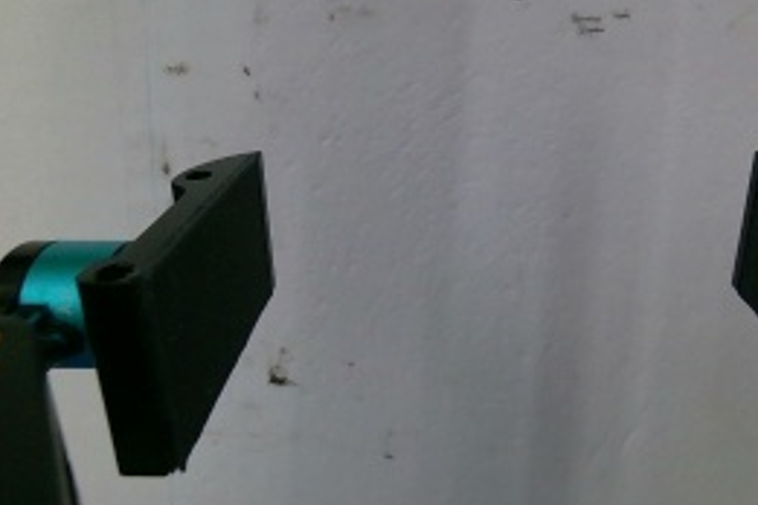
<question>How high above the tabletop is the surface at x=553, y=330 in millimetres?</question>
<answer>0mm</answer>
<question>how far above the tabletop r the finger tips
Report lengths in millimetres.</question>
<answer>71mm</answer>
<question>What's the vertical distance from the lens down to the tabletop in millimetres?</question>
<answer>183mm</answer>
